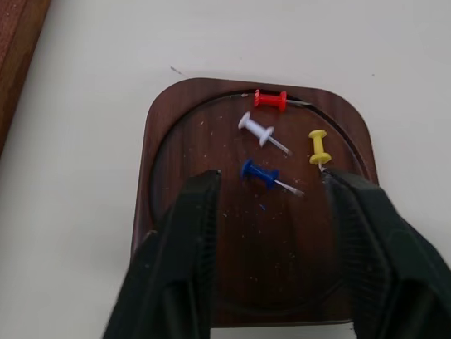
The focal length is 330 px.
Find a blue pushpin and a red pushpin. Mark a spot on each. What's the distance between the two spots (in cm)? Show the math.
Blue pushpin: pixel (250, 169), depth ≈ 12.8 cm
Red pushpin: pixel (279, 100), depth ≈ 13.9 cm
Gap in the image plane ≈ 3.1 cm
Depth gap = 13.9 - 12.8 = 1.1 cm
Straight-line distance = sqrt(gap in the image plane^2 + depth gap^2) = sqrt(3.1^2 + 1.1^2) = 3.3 cm
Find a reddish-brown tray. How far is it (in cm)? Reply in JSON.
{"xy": [278, 270], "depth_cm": 11.1}
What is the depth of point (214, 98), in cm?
13.7
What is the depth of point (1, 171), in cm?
11.8
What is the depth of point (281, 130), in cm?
13.8
